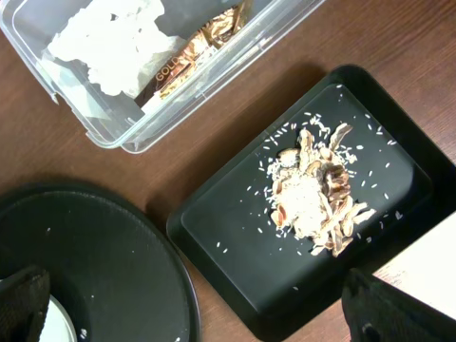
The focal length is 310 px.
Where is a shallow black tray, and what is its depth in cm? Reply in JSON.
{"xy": [65, 227], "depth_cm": 40.5}
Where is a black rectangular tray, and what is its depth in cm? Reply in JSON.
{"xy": [277, 284], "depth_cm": 36.8}
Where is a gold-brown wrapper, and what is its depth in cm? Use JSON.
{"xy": [218, 29], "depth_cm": 33.7}
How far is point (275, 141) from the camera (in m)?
0.361
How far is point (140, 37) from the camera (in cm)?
34.8
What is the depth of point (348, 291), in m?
0.092
